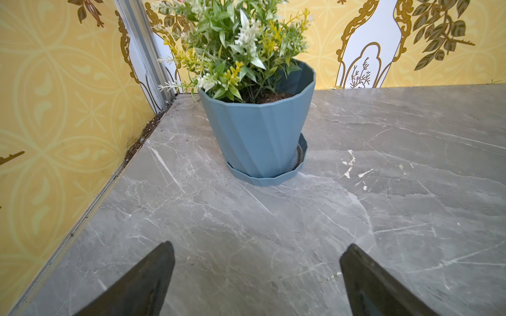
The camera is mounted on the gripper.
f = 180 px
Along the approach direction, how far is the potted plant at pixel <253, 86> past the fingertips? 136 millimetres
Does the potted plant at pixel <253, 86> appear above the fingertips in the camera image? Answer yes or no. Yes
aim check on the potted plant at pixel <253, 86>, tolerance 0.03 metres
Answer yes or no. No
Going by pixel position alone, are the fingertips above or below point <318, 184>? Below
